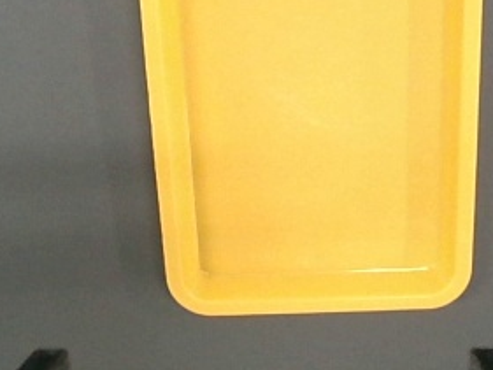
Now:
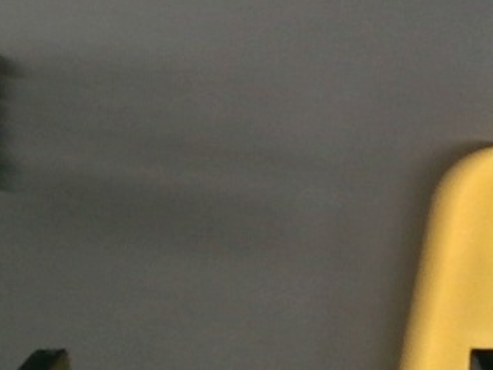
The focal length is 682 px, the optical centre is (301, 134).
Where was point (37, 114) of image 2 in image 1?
out of view
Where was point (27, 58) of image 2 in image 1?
out of view
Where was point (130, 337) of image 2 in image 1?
out of view
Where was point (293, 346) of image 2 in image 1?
[79, 107]
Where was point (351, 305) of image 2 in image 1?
[111, 69]
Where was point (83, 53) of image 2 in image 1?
out of view
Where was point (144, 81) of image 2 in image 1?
out of view
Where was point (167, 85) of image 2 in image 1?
out of view
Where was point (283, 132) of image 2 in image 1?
out of view
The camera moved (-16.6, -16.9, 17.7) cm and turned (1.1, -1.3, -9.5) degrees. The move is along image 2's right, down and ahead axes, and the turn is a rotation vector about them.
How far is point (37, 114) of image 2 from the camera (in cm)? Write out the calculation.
Same point in image 1: out of view, so can't triangulate
Estimated depth ≈ 38.3 cm
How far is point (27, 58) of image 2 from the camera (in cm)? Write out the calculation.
Same point in image 1: out of view, so can't triangulate
Estimated depth ≈ 37.6 cm
